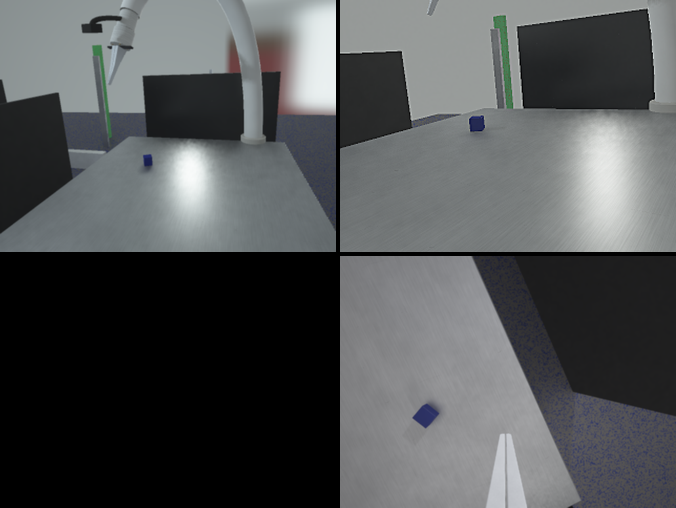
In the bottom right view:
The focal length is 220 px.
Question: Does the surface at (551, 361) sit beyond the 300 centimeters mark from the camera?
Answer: no

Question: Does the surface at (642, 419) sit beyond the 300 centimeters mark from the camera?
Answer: no

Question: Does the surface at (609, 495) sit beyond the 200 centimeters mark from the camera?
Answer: no

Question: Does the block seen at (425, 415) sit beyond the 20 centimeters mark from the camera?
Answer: yes

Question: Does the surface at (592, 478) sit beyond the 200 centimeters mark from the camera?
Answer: no

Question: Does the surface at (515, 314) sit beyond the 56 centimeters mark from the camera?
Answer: yes

